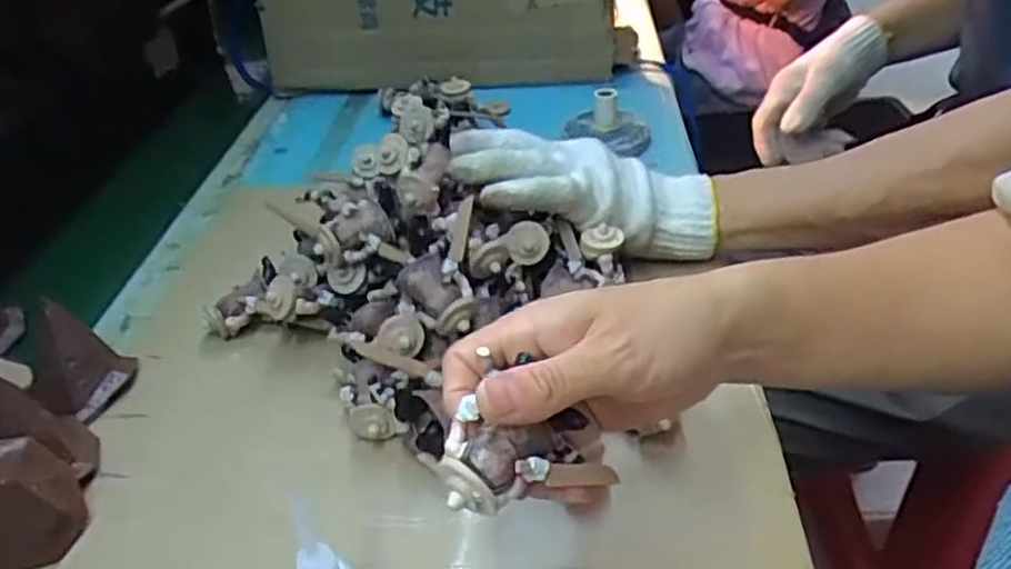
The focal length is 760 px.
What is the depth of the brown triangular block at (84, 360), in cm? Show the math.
Endpoints: (40, 299), (137, 369)
Physical span ≈ 7.1 cm
Apparent span = √((137 - 40)² + (369 - 299)²) = 120 px
Depth = focal length · physical span / apparent span = 760 · 7.1 / 120 = 45.0 cm
